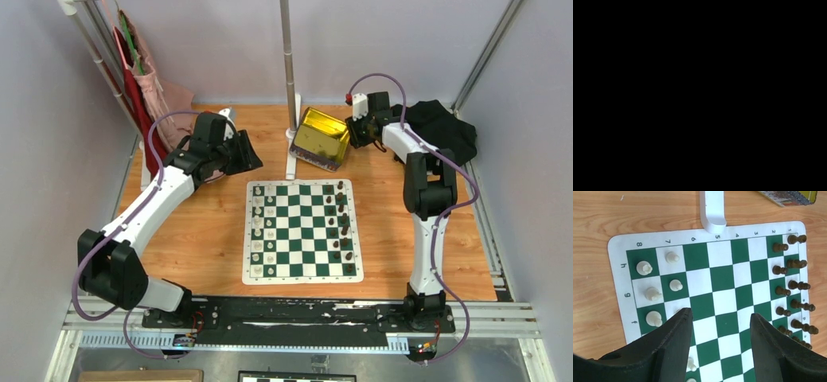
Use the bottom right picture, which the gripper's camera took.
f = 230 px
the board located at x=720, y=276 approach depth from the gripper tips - 15.9 centimetres
